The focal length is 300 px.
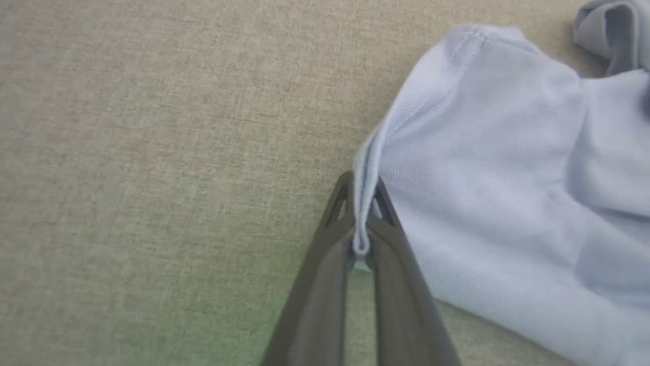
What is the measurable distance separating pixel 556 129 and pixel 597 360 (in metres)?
0.09

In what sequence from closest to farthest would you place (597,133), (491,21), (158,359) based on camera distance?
(158,359) → (597,133) → (491,21)

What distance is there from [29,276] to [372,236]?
0.12 m

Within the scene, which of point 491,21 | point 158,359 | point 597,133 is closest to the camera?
point 158,359

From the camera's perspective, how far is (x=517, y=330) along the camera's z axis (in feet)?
0.36

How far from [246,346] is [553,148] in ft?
0.47

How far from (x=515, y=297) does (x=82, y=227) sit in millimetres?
161

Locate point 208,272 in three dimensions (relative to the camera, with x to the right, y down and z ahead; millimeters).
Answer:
(-41, 31, 111)

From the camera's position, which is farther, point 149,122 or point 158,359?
point 149,122

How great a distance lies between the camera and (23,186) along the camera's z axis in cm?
11.5

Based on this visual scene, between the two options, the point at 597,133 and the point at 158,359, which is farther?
the point at 597,133

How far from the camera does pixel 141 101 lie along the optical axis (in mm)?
127

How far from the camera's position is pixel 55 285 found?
0.11 metres

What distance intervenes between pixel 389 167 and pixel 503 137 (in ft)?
0.16

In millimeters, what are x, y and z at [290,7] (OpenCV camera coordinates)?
(-18, -92, 150)

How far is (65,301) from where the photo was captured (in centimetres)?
10.5

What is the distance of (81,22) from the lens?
0.458 feet

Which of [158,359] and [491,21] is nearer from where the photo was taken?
[158,359]

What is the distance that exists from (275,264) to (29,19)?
167 mm

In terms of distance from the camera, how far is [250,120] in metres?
0.13

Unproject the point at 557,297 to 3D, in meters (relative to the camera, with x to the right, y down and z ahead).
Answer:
(0.090, 0.045, 0.110)

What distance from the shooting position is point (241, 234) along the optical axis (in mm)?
115

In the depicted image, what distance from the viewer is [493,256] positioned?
4.50 inches
